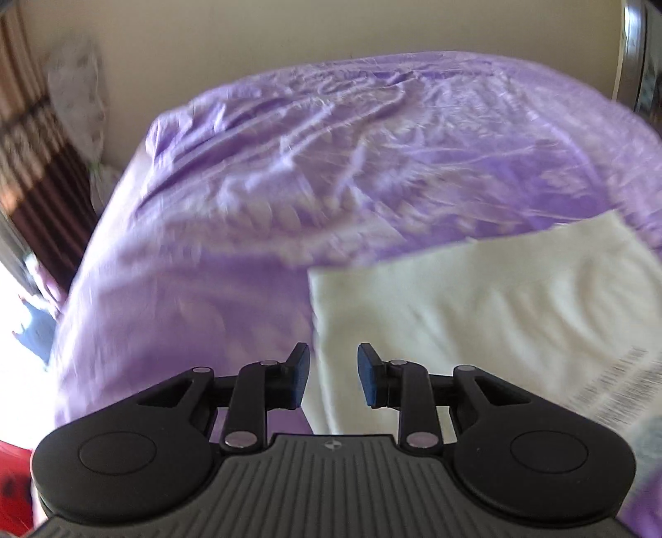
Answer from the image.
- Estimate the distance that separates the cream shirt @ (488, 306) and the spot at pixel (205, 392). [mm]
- 263 mm
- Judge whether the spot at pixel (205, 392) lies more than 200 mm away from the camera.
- no
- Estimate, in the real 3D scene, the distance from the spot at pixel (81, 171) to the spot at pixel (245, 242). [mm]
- 1599 mm
